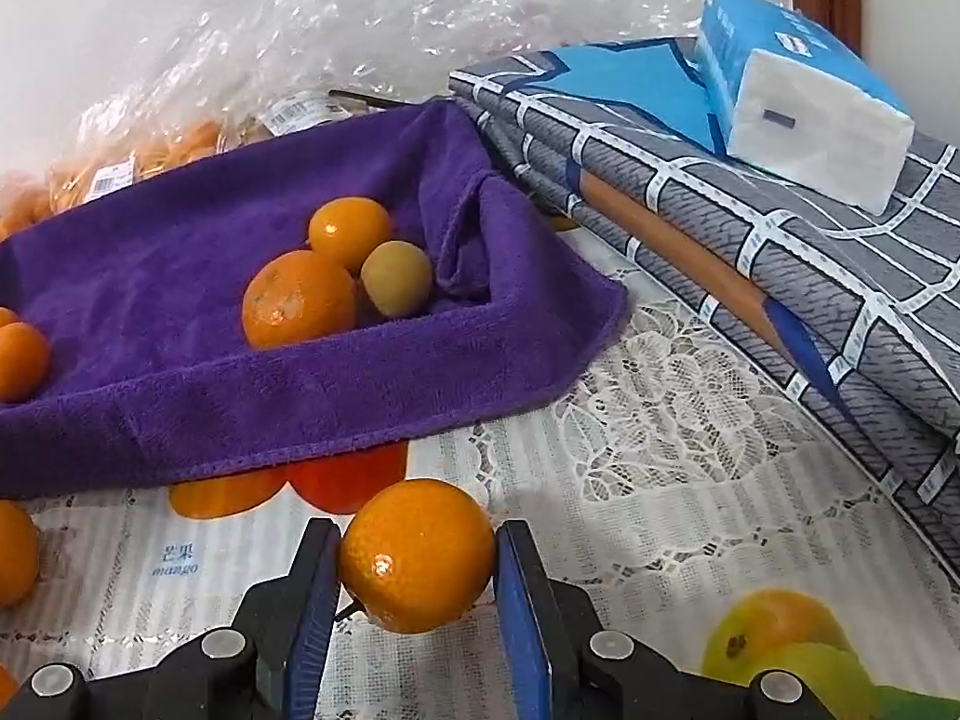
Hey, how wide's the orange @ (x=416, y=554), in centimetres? Around 3.1 cm, I'd say.
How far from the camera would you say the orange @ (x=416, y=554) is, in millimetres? That's 105 mm.
